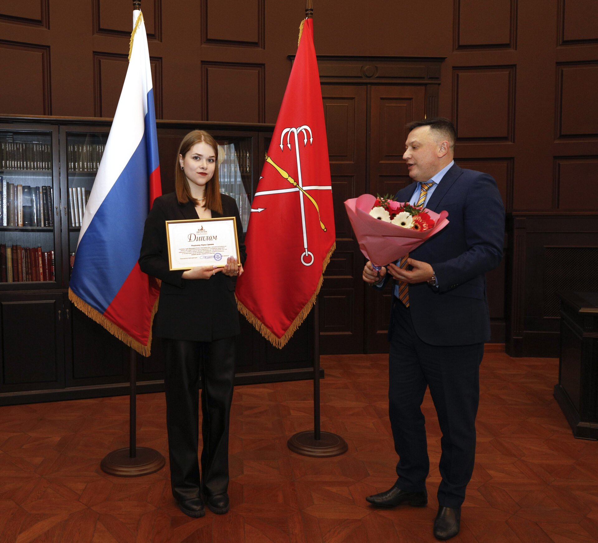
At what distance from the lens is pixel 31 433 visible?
3467mm

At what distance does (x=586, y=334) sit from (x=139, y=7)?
128 inches

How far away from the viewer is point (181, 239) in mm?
2293

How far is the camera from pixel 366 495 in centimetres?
265

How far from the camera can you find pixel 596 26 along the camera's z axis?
5516 mm

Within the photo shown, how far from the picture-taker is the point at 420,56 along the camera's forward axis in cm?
555

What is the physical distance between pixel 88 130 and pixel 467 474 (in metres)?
3.51

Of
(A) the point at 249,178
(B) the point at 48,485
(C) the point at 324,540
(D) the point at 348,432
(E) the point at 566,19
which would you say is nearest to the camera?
(C) the point at 324,540

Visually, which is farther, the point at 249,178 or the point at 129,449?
the point at 249,178

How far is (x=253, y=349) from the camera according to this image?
462 cm

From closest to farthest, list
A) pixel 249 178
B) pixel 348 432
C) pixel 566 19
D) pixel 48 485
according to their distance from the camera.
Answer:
1. pixel 48 485
2. pixel 348 432
3. pixel 249 178
4. pixel 566 19

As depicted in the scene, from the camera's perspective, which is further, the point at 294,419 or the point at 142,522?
the point at 294,419

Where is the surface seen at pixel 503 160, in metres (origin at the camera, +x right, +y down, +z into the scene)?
(2.17, -1.18, 5.75)

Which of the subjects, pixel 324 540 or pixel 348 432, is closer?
pixel 324 540

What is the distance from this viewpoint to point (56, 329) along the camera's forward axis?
4.11m

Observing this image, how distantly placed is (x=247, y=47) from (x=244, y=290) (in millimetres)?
3264

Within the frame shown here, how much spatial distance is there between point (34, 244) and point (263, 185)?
2158mm

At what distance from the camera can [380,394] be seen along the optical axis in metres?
4.32

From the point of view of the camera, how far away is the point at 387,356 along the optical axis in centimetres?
564

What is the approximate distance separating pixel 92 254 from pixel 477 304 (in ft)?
6.40

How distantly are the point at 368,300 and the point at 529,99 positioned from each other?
268 centimetres

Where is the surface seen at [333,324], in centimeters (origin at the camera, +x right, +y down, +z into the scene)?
(36, 56, 570)

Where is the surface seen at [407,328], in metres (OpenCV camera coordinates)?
(0.47, 0.25, 2.36)
